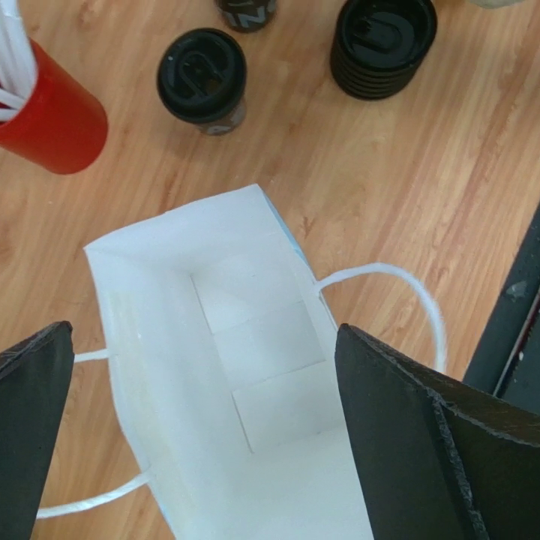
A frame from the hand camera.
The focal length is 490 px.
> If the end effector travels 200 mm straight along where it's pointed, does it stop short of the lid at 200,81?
yes
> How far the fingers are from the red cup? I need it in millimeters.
410 mm, roughly.
